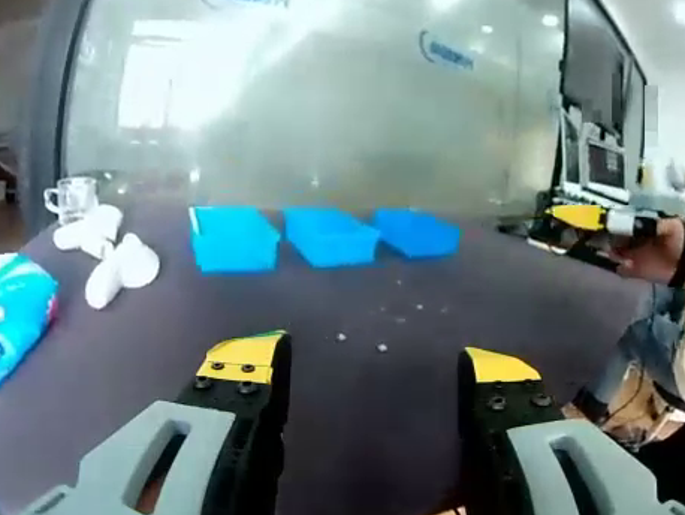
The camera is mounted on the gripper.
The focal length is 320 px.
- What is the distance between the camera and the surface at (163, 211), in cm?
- The depth of the surface at (163, 211) is 63 centimeters.
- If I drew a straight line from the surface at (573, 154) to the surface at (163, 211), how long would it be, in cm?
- Measured in 3D, the distance from the surface at (573, 154) to the surface at (163, 211) is 123 centimeters.
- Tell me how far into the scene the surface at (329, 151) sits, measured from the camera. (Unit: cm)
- From where the picture was taken, the surface at (329, 151) is about 78 centimeters away.
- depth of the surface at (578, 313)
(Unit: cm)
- The distance from the camera to the surface at (578, 313) is 38 centimeters.
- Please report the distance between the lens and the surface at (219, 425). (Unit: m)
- The surface at (219, 425) lies at roughly 0.06 meters from the camera.
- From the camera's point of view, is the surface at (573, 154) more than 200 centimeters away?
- No.
